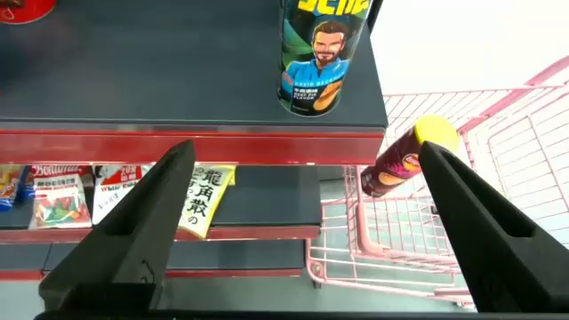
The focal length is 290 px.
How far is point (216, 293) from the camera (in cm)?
104.2
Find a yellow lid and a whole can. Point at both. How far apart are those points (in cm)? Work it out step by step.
Yellow lid: at (436, 130), depth ≈ 41.4 cm
Whole can: at (396, 168), depth ≈ 47.4 cm
Offset in the image plane ≈ 6.5 cm
Depth offset = 47.4 - 41.4 = 6.0 cm
Total distance = √(offset in the image plane² + depth offset²) = √(6.5² + 6.0²) = 8.8 cm
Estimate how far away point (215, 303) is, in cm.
102.9
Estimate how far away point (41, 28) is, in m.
0.333
